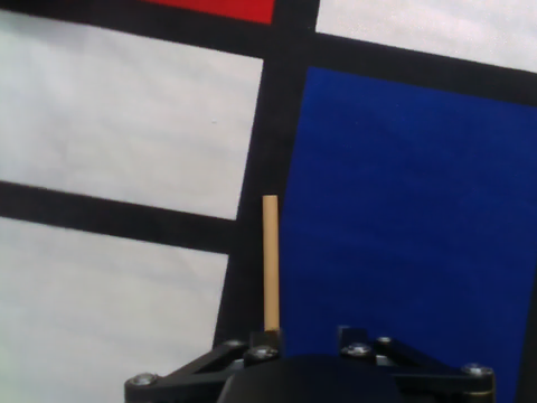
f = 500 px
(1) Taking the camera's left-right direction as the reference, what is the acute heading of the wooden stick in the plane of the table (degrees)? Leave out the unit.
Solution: 90
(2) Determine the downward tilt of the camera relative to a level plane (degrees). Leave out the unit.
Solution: 87
